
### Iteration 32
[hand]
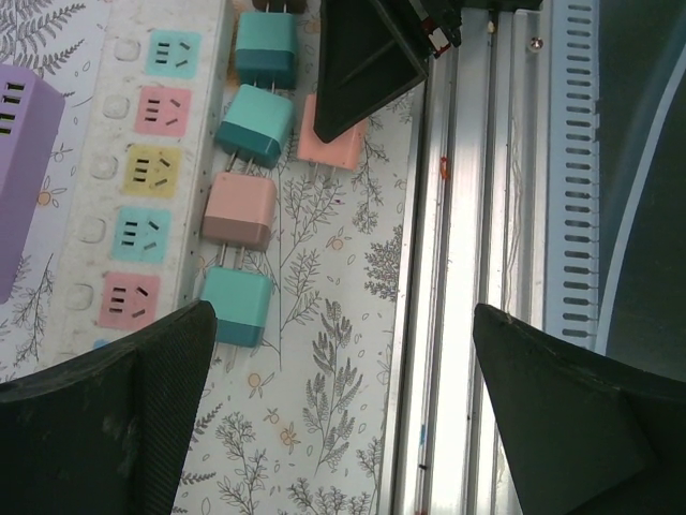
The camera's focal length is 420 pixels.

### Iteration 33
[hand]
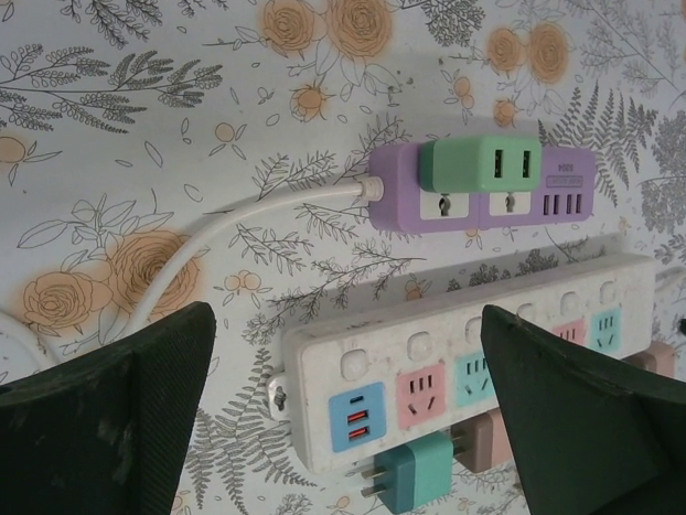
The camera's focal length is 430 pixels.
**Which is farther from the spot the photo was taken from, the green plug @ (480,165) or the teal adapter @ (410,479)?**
the teal adapter

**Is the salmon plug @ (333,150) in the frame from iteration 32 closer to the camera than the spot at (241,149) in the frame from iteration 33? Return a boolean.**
false

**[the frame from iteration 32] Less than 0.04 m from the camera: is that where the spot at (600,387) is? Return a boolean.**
false

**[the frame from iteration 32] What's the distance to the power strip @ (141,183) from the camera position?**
0.268 m

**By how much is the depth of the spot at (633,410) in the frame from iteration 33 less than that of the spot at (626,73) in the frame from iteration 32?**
0.253 m

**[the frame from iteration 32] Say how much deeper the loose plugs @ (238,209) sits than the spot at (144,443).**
0.171 m

